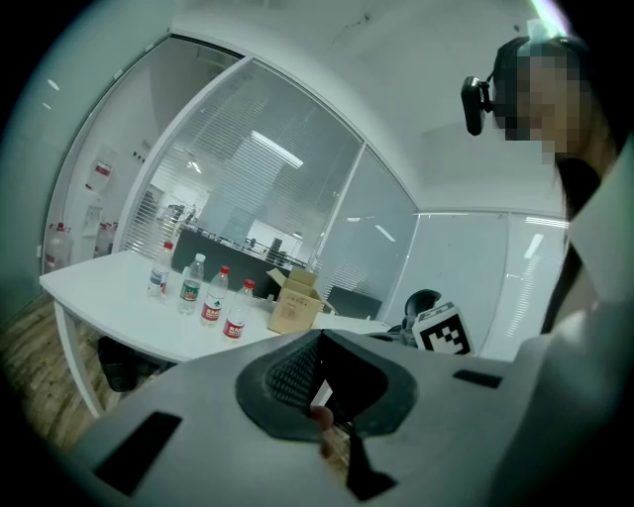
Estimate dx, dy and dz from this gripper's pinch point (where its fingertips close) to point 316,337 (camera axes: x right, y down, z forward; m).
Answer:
(-0.010, 0.003, -0.015)

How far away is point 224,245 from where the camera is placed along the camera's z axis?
30.65 inches

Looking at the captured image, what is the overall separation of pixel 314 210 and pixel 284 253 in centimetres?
39.4

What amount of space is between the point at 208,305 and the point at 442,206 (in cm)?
238.4

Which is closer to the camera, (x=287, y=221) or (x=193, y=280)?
(x=193, y=280)

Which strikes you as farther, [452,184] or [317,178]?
[452,184]

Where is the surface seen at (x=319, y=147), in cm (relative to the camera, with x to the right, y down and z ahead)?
(0.3, -85.1, 102.3)

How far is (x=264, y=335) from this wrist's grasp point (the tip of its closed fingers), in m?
0.59

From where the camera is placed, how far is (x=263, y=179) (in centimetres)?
88.1

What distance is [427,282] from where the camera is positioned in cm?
150.3

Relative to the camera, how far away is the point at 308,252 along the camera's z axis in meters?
1.13

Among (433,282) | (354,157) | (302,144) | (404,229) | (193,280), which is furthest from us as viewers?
(404,229)

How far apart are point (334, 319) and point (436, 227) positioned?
67.27 inches

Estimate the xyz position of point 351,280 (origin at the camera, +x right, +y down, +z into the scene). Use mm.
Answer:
(298, 239, 1362)

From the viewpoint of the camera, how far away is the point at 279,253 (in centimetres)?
102.5

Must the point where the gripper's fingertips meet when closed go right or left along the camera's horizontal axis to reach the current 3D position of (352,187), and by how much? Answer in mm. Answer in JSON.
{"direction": "right", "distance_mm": 282}

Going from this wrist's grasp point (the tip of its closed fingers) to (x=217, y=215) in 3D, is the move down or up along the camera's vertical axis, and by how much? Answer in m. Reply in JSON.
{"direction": "up", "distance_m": 0.295}

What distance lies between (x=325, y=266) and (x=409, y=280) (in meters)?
1.21

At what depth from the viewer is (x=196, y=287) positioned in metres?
0.43

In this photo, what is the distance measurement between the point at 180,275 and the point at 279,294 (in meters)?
0.59

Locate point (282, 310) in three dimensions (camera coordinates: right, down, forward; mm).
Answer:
(-161, 247, 632)

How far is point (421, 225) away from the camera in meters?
1.80

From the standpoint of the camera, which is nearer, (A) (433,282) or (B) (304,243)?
(B) (304,243)

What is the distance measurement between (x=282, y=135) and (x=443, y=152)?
2118 mm

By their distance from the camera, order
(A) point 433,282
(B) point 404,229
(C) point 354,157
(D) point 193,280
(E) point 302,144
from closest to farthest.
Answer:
(D) point 193,280, (E) point 302,144, (C) point 354,157, (A) point 433,282, (B) point 404,229

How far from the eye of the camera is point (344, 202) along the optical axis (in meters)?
1.21

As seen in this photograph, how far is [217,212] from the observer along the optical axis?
78.4 cm
